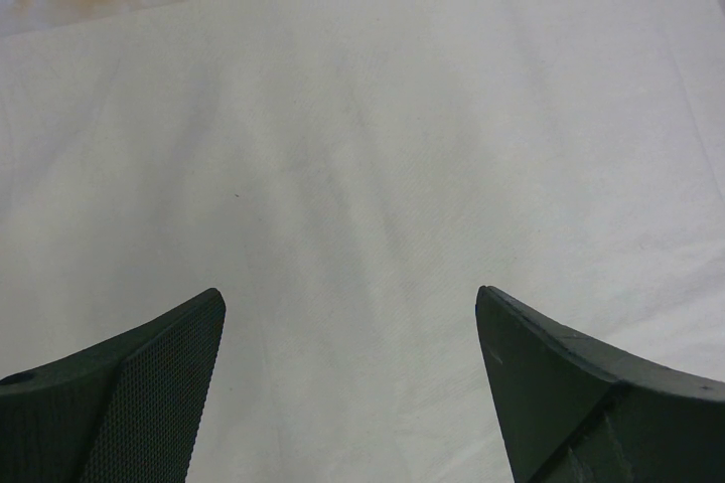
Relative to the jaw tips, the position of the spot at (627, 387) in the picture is lower.
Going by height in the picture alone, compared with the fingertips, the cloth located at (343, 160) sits higher.
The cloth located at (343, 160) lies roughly 6.3 in from the fingertips.
